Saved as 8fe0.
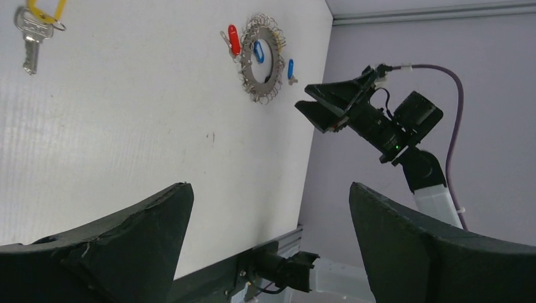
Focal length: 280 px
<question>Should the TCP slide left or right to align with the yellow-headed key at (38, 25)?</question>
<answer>left</answer>
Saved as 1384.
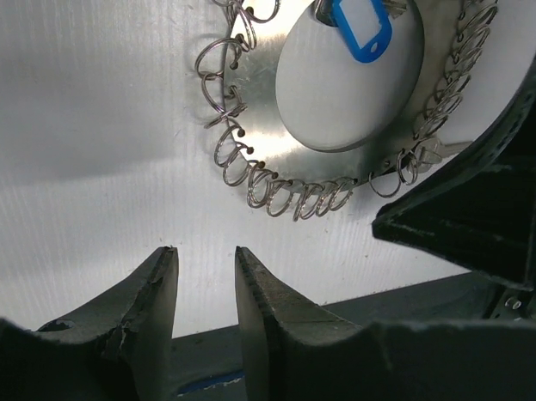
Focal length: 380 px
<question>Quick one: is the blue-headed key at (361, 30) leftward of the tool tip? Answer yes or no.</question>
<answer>no</answer>
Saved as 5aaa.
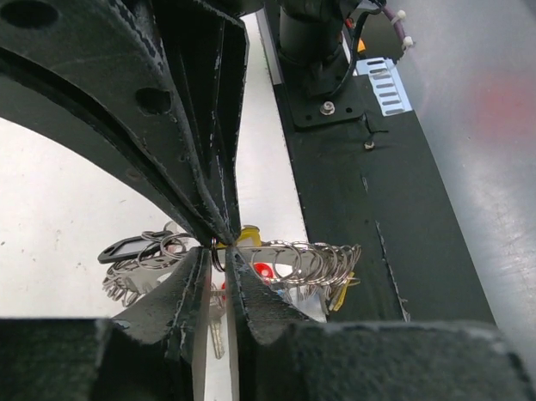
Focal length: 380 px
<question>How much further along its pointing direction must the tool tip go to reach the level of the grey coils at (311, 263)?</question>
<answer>1.2 cm</answer>
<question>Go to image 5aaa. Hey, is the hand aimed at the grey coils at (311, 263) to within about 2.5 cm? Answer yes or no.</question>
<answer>no</answer>
